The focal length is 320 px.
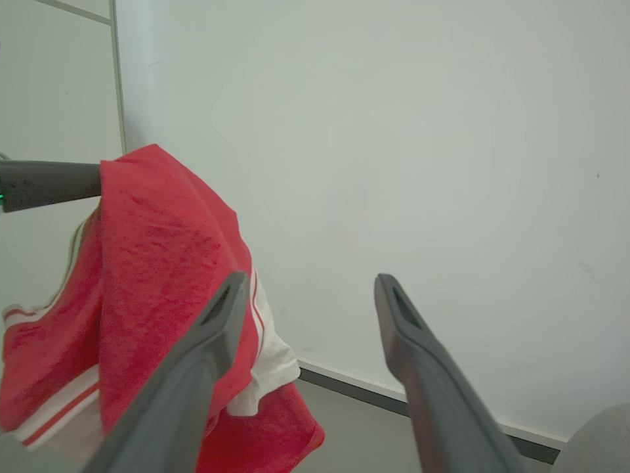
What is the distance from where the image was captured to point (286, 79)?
0.778 meters

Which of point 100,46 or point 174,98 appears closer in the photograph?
point 100,46

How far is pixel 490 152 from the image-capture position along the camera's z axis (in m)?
0.600

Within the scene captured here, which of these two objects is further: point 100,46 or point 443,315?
point 443,315

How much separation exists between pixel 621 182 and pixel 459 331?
388mm

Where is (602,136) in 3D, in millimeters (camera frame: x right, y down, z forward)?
(464, -161, 515)

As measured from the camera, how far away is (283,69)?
0.777 meters

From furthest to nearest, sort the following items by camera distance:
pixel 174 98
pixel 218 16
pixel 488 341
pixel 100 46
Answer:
pixel 174 98 → pixel 218 16 → pixel 488 341 → pixel 100 46

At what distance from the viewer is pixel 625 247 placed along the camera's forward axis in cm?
52.0

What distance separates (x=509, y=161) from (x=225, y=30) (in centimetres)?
72.8

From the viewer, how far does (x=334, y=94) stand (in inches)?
28.67

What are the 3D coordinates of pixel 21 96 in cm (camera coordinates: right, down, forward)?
(-46.3, -22.2, 50.7)

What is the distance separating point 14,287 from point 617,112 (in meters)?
0.986

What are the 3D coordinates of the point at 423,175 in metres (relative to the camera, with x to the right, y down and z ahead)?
(0.219, -0.122, 0.665)

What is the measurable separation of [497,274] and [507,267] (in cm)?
2.2

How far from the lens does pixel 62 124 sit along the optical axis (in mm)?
558

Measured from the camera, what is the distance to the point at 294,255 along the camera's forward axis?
2.813 ft

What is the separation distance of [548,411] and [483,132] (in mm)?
577

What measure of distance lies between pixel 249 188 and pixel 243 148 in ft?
0.340

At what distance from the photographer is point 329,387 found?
85.4 centimetres

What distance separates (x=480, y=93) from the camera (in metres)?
0.593

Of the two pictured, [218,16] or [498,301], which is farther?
[218,16]

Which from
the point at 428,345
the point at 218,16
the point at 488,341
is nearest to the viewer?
the point at 428,345
